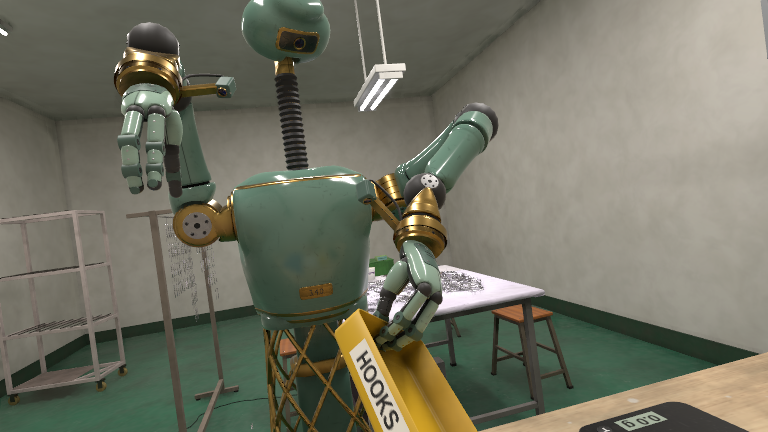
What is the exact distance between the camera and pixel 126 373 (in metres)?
3.774

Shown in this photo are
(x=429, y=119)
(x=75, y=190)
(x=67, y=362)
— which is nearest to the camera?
(x=67, y=362)

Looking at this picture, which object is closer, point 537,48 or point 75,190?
point 537,48

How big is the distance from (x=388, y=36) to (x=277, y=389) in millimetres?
3198

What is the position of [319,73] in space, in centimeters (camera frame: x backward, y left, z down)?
(-471.9, 72.7, -160.6)

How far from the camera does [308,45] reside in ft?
2.548

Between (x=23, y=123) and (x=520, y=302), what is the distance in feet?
17.633

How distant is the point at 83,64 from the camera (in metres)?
3.702

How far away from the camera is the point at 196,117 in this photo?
5547 mm

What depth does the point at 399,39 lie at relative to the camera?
406.5cm

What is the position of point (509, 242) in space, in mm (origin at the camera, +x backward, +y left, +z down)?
(-4654, -1395, 295)

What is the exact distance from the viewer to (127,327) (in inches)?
208.73

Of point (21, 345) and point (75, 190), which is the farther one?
point (75, 190)

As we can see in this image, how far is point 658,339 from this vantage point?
9.449 feet

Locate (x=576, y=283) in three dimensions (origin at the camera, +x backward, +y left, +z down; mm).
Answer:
(-3649, -1677, 588)

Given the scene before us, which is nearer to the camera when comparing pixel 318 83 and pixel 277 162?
pixel 318 83

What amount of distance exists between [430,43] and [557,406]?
346.6cm

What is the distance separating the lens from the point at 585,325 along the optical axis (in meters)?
3.501

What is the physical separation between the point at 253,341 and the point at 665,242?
3.760 meters

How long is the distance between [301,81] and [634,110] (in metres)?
3.483

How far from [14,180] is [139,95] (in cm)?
518.5

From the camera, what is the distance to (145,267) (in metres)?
5.371

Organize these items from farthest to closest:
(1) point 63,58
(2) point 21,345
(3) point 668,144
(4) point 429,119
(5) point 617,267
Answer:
(4) point 429,119 > (2) point 21,345 > (1) point 63,58 > (5) point 617,267 > (3) point 668,144
